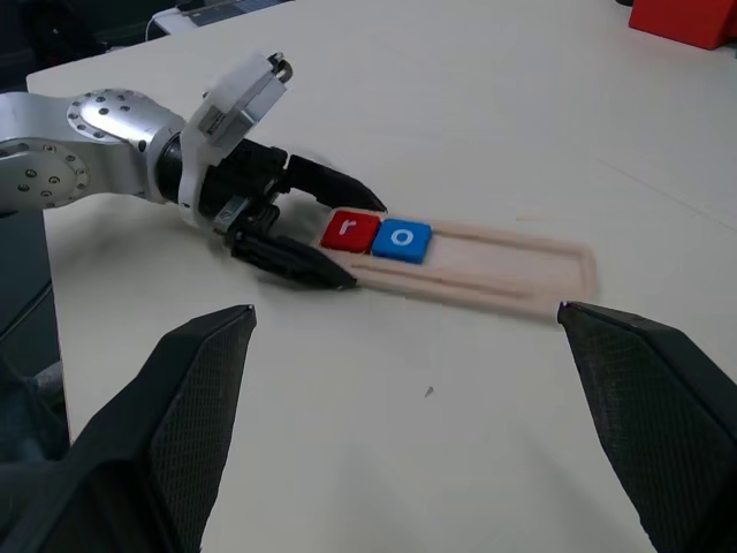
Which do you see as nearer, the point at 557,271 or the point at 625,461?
the point at 625,461

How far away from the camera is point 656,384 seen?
0.230ft

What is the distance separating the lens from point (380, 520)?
0.181 meters

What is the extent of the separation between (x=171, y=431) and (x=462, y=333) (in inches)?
7.75

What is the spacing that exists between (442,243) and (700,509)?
226mm

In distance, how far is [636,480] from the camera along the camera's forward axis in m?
0.074

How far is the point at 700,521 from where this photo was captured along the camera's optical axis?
0.201ft

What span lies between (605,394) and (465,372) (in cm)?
14.2

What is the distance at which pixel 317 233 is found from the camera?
29.9 centimetres

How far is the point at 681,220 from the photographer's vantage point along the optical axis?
28.2 centimetres

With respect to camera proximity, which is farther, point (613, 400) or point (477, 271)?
point (477, 271)

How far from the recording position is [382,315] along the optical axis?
0.834 feet

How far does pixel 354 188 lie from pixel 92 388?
0.637 ft

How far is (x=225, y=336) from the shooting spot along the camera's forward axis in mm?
83

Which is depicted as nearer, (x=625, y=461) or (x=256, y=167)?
(x=625, y=461)

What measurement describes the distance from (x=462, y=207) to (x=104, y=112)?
234 mm

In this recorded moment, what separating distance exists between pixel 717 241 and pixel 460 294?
16.1cm

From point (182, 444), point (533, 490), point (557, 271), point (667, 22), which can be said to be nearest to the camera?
point (182, 444)

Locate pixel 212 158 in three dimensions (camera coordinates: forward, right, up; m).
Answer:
(0.248, -0.082, 0.065)

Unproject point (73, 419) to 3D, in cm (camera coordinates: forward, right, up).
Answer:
(23.5, -15.1, -7.5)

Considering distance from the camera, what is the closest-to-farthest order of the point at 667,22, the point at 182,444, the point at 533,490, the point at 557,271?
the point at 182,444
the point at 533,490
the point at 557,271
the point at 667,22

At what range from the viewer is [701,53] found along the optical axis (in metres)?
0.446

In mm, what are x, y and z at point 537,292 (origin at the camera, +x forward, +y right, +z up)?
(250, 97, -9)
